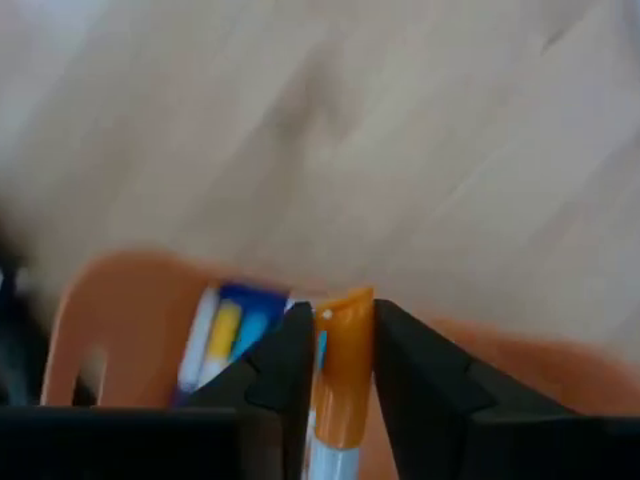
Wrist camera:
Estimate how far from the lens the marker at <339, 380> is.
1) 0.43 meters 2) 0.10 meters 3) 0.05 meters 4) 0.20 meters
2
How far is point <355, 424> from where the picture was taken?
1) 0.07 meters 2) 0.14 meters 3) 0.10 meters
3
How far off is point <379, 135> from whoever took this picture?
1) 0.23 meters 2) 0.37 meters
1
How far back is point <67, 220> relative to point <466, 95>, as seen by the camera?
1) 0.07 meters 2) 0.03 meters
1
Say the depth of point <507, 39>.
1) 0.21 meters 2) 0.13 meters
1
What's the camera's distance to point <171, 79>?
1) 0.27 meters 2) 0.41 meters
1
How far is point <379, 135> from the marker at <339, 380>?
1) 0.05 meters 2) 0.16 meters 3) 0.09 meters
2
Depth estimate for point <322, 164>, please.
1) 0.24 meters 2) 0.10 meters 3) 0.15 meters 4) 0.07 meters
1
